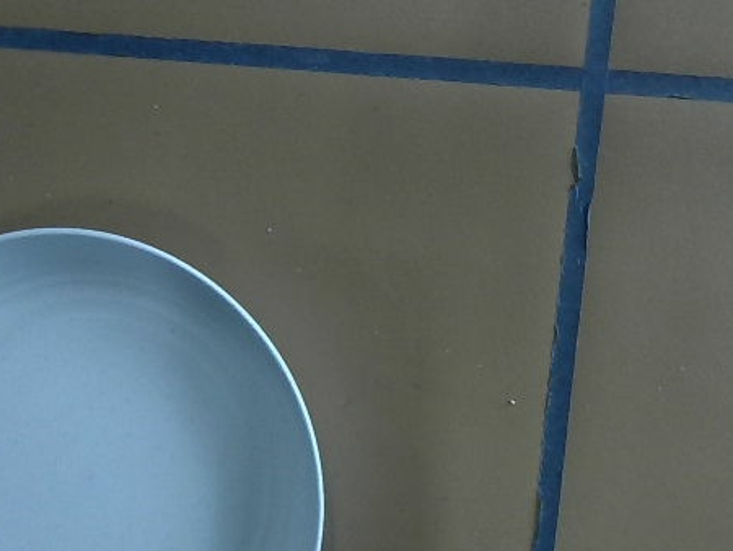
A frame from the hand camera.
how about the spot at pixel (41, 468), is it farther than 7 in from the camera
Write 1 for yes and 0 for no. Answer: 1
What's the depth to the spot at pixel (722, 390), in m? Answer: 0.309
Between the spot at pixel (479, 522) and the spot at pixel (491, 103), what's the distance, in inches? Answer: 7.2
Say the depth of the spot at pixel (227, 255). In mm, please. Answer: 343
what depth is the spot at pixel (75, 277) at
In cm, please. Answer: 33.9
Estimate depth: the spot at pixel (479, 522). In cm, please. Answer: 32.8
